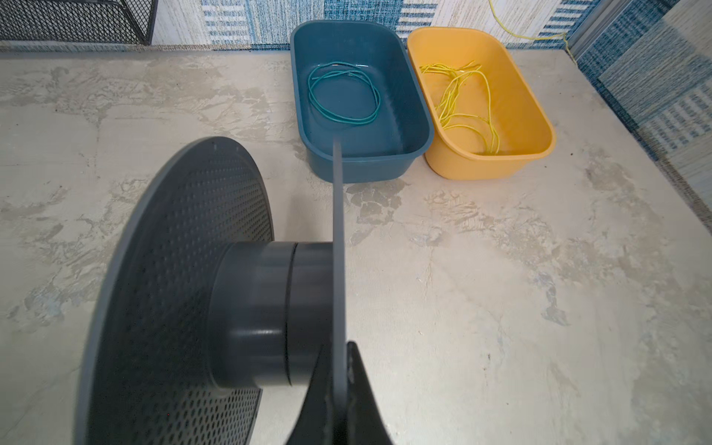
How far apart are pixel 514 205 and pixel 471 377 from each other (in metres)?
0.224

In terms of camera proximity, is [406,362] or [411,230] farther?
[411,230]

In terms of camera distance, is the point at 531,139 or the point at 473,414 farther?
the point at 531,139

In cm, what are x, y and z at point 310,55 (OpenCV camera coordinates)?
(-5.0, -23.7, 39.6)

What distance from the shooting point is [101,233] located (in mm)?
278

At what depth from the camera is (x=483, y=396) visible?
0.823ft

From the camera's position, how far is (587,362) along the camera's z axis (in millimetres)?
275

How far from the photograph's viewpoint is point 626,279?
1.062 ft

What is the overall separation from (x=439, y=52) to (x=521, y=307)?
1.280ft

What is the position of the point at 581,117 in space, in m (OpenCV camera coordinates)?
(0.435, -0.165, 0.451)

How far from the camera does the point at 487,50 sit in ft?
1.357

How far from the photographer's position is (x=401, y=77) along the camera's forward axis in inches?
14.67

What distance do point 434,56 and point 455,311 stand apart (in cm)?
39.1

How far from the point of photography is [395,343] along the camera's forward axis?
262mm

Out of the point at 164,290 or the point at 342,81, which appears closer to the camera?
the point at 164,290

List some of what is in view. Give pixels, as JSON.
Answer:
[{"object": "dark grey perforated spool", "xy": [261, 308]}]

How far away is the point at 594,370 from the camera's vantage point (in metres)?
0.273

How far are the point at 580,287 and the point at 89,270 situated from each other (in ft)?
1.858
